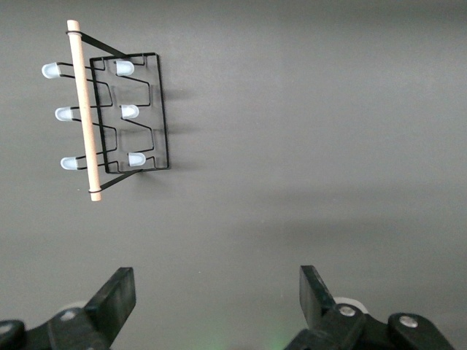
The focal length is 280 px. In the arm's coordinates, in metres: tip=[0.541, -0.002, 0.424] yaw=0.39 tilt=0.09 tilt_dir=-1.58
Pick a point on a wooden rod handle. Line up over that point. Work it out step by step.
Wooden rod handle: at (74, 25)
Where the gripper would land: (238, 173)
Gap right in the picture ≈ -0.208 m
Gap up in the picture ≈ 0.228 m
Picture right, in the arm's axes = (cos(yaw), sin(yaw)) = (cos(0.39), sin(0.39)) = (0.925, 0.380)
Picture up, in the arm's axes = (-sin(yaw), cos(yaw)) = (-0.380, 0.925)
Move = gap right · picture right + gap up · picture up = -0.208 · (0.925, 0.380) + 0.228 · (-0.380, 0.925) = (-0.279, 0.132) m
Target = tip + move = (0.541, -0.002) + (-0.279, 0.132) = (0.262, 0.130) m
Distance to move = √((-0.279)² + 0.132²) = 0.309 m
Lined up before moving (within 0.02 m)? 0.309 ≥ 0.02, so no
